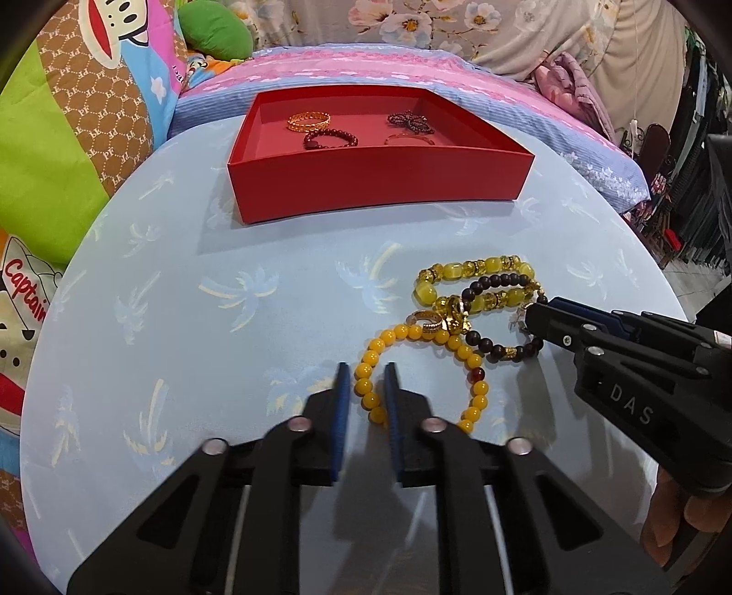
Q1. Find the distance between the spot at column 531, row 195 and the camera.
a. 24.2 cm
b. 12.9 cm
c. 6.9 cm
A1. a.

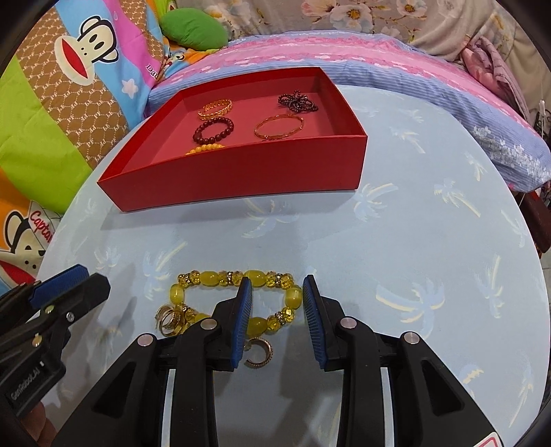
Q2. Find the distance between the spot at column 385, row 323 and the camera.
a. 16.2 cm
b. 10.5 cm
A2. b.

